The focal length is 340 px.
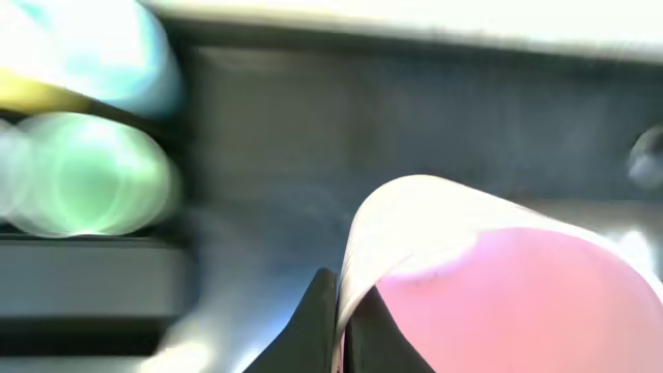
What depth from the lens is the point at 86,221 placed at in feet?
0.745

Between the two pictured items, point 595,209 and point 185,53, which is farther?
point 595,209

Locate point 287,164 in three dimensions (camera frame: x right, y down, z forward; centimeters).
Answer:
(-3.6, -2.3, 33.1)

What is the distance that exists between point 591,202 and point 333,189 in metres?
0.301

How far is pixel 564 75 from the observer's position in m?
0.375

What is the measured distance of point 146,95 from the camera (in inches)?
10.27

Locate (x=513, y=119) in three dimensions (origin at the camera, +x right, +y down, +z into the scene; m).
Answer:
(0.213, -0.076, 0.376)

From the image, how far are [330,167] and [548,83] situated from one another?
268 millimetres

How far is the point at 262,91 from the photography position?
1.099 feet

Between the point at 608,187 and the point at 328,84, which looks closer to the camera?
the point at 328,84

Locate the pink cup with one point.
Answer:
(497,295)

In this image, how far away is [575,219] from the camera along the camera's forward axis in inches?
14.76

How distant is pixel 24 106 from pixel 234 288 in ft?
0.695

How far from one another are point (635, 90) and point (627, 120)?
0.034 meters

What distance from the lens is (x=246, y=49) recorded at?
314 mm

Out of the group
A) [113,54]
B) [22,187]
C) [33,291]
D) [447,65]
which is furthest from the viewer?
[447,65]

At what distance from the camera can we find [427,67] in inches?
13.73

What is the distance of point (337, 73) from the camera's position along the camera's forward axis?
1.094 ft
